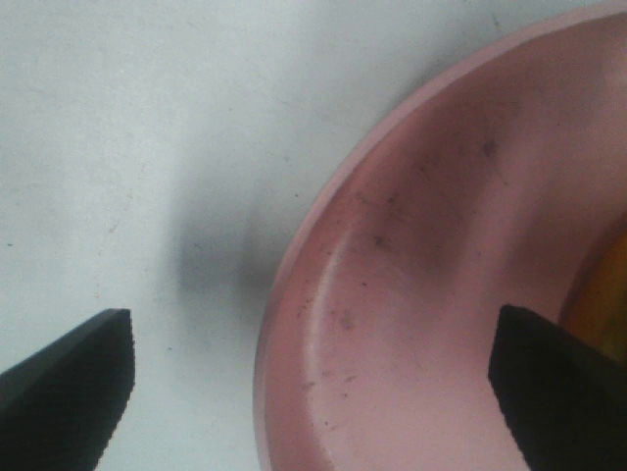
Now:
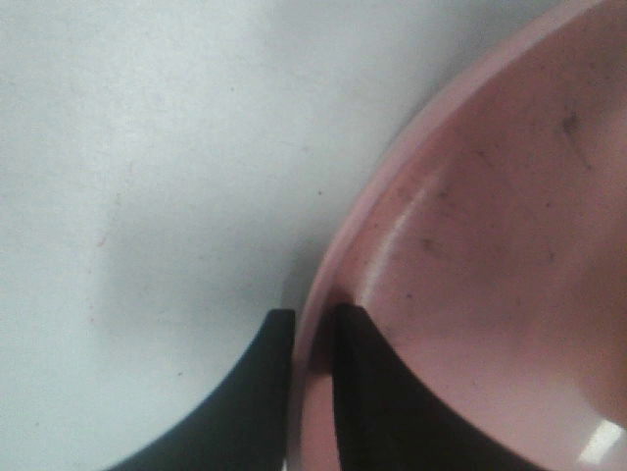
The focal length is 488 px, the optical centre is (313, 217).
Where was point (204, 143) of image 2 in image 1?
[205, 151]
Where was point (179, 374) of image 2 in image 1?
[171, 346]
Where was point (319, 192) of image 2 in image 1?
[296, 195]
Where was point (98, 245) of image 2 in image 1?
[112, 231]
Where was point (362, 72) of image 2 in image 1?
[333, 101]
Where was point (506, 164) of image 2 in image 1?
[442, 178]
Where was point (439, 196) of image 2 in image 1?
[390, 201]
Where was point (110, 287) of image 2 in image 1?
[118, 267]
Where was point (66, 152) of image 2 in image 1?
[93, 153]
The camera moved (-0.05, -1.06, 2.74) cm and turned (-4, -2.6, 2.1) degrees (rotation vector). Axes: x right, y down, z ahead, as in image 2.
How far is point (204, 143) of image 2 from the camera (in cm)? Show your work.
Match in image 1: (205, 151)
Lens distortion: small
Corrected for the turn = (205, 151) rotated by (4, 2.6, -2.1) degrees = (224, 120)
Shift in y = 120 − 143 = -23 px
Pixels from centre = 120 − 217 = -97 px
Depth = (focal length × move down − pixels from centre × move ahead) ÷ shift = (488 × (-1.06) − (-97) × 2.74) ÷ (-23) = (-517.28 − (-265.78)) ÷ (-23) = -251.5 ÷ (-23) = 10.9 cm
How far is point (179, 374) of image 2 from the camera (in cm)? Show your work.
Match in image 1: (171, 346)
Lens distortion: small
Corrected for the turn = (171, 346) rotated by (4, 2.6, -2.1) degrees = (201, 313)
Shift in y = 313 − 374 = -61 px
Pixels from centre = 313 − 217 = 96 px
Depth = (focal length × move down − pixels from centre × move ahead) ÷ shift = (488 × (-1.06) − 96 × 2.74) ÷ (-61) = (-517.28 − 263.04) ÷ (-61) = -780.32 ÷ (-61) = 12.8 cm
